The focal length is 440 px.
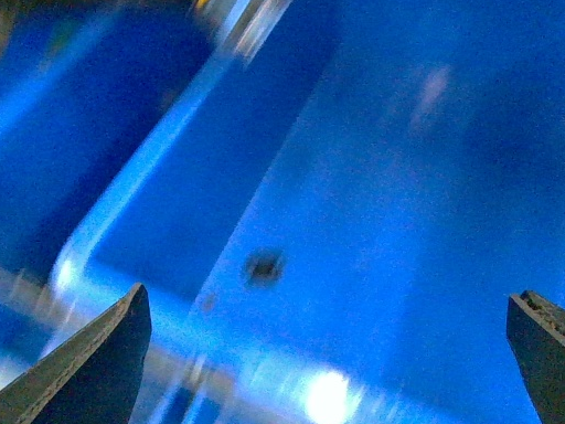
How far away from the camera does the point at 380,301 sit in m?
0.383

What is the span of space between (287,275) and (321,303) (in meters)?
0.039

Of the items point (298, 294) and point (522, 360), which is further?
point (298, 294)

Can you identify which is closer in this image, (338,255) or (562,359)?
(562,359)

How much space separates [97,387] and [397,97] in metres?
0.510

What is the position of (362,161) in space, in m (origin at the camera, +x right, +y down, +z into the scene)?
(0.087, -0.055, 0.476)

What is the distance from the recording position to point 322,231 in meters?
0.425

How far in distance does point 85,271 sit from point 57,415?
0.156 metres

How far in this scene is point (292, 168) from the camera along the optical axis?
46.8cm

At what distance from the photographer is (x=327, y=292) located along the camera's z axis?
38.8 cm

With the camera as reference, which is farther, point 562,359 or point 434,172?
point 434,172

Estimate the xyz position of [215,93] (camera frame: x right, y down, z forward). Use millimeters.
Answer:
(-44, -78, 289)

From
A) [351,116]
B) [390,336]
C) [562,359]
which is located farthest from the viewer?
[351,116]

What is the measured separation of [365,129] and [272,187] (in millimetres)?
136

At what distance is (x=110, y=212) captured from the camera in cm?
23.0

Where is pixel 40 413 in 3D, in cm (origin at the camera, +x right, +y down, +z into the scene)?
(-3.6, 3.0, 6.6)

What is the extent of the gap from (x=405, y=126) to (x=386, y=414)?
39.3cm

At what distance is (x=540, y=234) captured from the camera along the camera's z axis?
0.423 metres

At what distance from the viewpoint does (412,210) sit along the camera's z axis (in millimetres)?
441

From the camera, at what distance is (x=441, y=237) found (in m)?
0.423

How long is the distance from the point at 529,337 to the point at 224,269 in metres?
0.324

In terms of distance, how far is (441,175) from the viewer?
18.36 inches

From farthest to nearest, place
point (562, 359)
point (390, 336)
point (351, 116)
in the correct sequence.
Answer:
point (351, 116), point (390, 336), point (562, 359)
